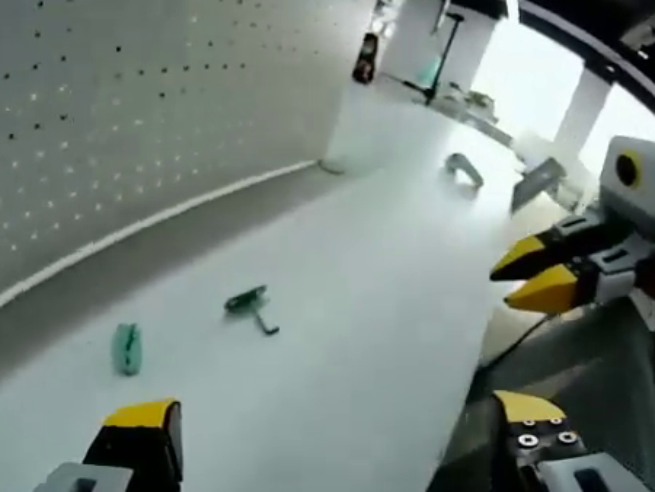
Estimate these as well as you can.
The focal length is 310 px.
(1) Compare the depth of the spot at pixel (361, 86) and the spot at pixel (578, 139); which is closer to the camera? Reply in plain English.
Solution: Between the spot at pixel (578, 139) and the spot at pixel (361, 86), the nearer to the camera turns out to be the spot at pixel (361, 86).
(2) Compare the depth of the spot at pixel (504, 45) and the spot at pixel (219, 405); which is closer to the camera? Reply in plain English.
Solution: Between the spot at pixel (219, 405) and the spot at pixel (504, 45), the nearer to the camera turns out to be the spot at pixel (219, 405).
(3) Compare the depth of the spot at pixel (501, 19) and the spot at pixel (336, 352); which is closer to the camera? Reply in plain English.
Solution: Between the spot at pixel (336, 352) and the spot at pixel (501, 19), the nearer to the camera turns out to be the spot at pixel (336, 352).
(4) Work out how far the spot at pixel (540, 363) is from the camera's viewpoint. Reply in plain English.
Solution: Relative to the camera, the spot at pixel (540, 363) sits at a depth of 0.7 ft.
(5) Find the distance between the spot at pixel (336, 352) and the spot at pixel (501, 19). Reply in plain English.
Solution: The distance from the spot at pixel (336, 352) to the spot at pixel (501, 19) is 19.8 ft.
